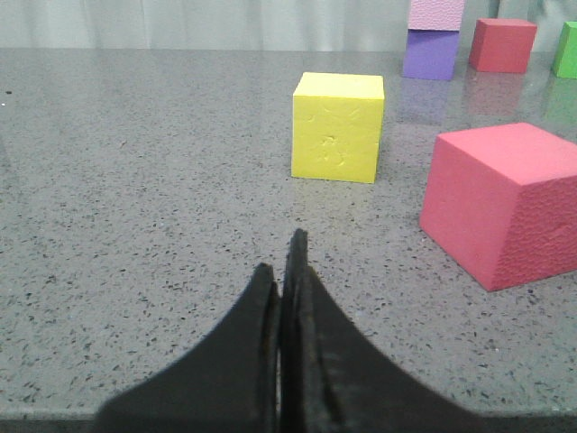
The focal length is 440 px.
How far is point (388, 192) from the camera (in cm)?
30.2
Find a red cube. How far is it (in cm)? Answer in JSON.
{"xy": [505, 203], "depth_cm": 19.8}
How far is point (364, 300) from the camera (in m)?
0.210
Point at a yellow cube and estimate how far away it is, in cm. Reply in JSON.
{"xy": [338, 124], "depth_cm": 29.7}
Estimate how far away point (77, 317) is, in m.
0.199
